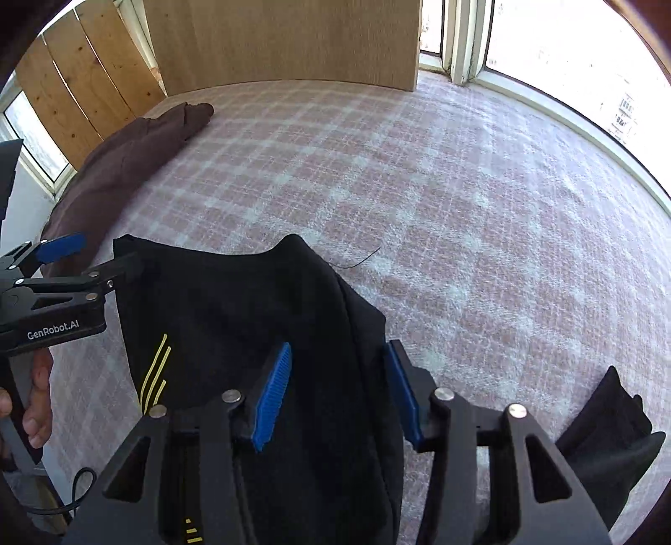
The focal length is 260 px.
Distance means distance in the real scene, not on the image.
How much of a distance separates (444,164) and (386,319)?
0.136 metres

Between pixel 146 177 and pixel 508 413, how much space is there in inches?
13.71

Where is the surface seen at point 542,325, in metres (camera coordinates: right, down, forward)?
(0.126, 0.027, 0.120)

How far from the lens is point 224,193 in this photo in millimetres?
189

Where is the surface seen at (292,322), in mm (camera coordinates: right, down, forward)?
(-23, 22, 133)

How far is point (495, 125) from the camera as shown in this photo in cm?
20.6

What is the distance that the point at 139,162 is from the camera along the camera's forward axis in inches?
7.77

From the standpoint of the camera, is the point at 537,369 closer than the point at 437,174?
Yes

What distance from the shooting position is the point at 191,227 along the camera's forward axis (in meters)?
0.177

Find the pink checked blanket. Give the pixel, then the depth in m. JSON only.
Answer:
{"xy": [461, 188], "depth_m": 0.167}

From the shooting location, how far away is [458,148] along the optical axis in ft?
0.620

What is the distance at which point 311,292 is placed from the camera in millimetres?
136

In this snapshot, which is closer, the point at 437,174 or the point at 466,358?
the point at 466,358

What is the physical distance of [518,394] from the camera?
0.107 metres

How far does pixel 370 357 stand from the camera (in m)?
0.115

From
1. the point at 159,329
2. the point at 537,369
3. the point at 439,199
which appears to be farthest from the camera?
the point at 439,199

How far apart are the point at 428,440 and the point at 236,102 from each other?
1.300 feet

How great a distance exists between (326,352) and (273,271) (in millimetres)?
58
